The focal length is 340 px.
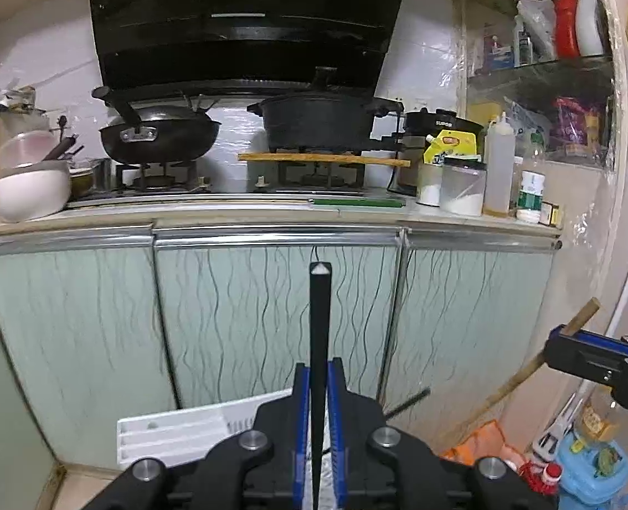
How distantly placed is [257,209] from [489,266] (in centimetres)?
48.2

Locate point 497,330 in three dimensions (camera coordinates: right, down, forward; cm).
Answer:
(43.4, 16.9, 70.9)

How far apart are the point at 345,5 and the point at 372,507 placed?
3.403 ft

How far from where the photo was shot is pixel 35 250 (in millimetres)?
503

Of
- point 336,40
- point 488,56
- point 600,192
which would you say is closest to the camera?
point 600,192

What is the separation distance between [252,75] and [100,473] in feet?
4.182

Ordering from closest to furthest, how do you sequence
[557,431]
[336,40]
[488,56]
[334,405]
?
[334,405]
[557,431]
[336,40]
[488,56]

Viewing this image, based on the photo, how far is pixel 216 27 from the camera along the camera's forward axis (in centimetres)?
79.0

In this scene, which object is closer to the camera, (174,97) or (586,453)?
(586,453)

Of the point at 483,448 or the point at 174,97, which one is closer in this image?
the point at 483,448

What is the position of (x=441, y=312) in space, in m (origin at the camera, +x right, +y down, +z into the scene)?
(0.264, 0.114, 0.662)

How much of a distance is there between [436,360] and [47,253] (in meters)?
0.844

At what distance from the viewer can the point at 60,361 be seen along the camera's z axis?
57.0 cm

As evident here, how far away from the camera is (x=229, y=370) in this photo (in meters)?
0.640

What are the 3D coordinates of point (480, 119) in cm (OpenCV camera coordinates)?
(57.8, -49.0, 103.2)

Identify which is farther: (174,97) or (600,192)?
(174,97)

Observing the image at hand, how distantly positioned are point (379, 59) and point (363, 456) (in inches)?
42.49

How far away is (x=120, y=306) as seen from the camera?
1.855ft

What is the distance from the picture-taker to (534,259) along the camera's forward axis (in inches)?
26.74

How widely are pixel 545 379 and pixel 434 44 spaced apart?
1.174 meters

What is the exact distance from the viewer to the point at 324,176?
0.875 meters

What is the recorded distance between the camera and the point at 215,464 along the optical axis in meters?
0.065

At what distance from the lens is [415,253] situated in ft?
2.016
